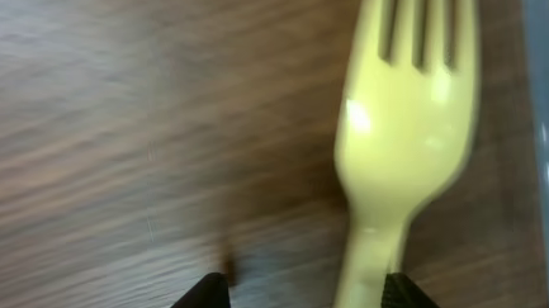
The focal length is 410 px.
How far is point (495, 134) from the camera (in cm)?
9.1
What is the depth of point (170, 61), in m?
0.081
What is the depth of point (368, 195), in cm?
8.6
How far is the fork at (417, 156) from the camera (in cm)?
8.3
